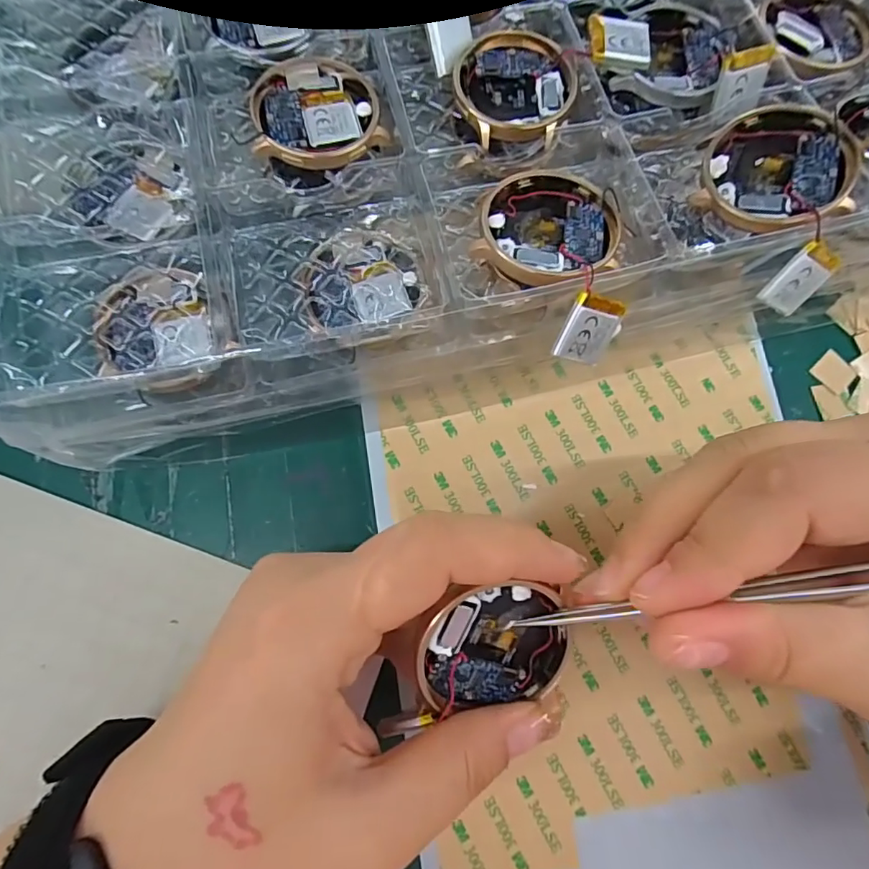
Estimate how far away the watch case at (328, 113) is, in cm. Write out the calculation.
Edge pixels: (249, 113), (381, 113)
Actual span ≈ 4.7 cm
Span in the image = 381 - 249 = 132 px
Focal length ≈ 520 px
Distance from the camera = focal length * actual span / span in the image = 520 * 4.7 / 132 = 18.5 cm
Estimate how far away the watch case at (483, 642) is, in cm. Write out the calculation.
Edge pixels: (418, 648), (567, 648)
Actual span ≈ 4.1 cm
Span in the image = 567 - 418 = 149 px
Distance from the camera = focal length * actual span / span in the image = 520 * 4.1 / 149 = 14.3 cm
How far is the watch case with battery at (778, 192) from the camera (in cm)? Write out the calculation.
Edge pixels: (786, 103), (786, 316)
Actual span ≈ 7.0 cm
Span in the image = 316 - 103 = 213 px
Distance from the camera = focal length * actual span / span in the image = 520 * 7.0 / 213 = 17.1 cm
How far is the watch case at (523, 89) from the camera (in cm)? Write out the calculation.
Edge pixels: (452, 86), (578, 86)
Actual span ≈ 4.7 cm
Span in the image = 578 - 452 = 126 px
Distance from the camera = focal length * actual span / span in the image = 520 * 4.7 / 126 = 19.4 cm
